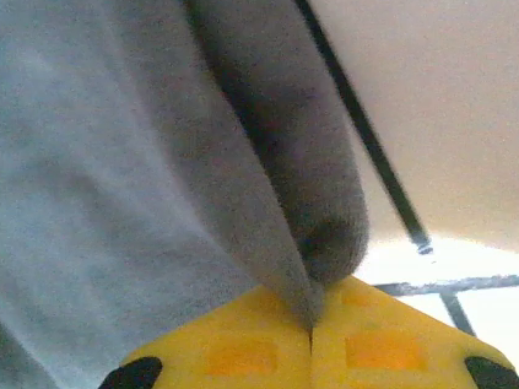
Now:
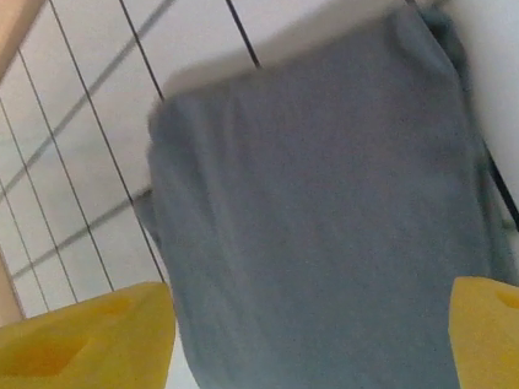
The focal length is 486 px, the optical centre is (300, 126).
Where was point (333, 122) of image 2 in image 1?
out of view
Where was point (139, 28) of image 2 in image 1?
out of view
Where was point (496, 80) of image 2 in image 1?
out of view
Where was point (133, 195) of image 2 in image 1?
out of view
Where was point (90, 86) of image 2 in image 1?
out of view
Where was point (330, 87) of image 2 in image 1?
out of view
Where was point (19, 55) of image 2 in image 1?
out of view
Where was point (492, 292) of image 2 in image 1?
on the gripper
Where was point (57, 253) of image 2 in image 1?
out of view
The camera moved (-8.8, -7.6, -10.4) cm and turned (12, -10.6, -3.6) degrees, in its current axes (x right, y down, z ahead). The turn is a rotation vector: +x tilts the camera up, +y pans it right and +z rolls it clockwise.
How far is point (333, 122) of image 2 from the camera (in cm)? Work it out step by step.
Same point in image 1: out of view, so can't triangulate
Estimated depth ≈ 23.1 cm
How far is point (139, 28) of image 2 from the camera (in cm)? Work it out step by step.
Same point in image 1: out of view, so can't triangulate
Estimated depth ≈ 35.0 cm
